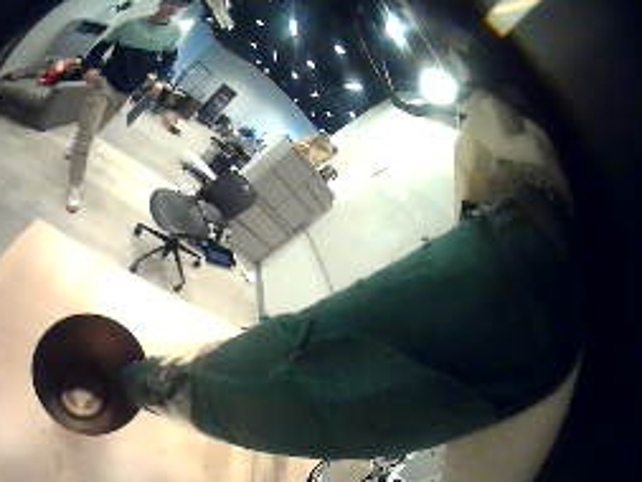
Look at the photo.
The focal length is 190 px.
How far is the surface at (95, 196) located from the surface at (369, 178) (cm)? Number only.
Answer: 286.6
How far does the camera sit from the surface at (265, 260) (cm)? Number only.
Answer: 257.1
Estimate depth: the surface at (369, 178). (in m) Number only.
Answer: 2.483
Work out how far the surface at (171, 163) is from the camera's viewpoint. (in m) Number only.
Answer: 2.376
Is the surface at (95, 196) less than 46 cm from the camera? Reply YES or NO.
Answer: NO.
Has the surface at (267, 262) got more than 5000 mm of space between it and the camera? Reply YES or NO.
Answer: NO.
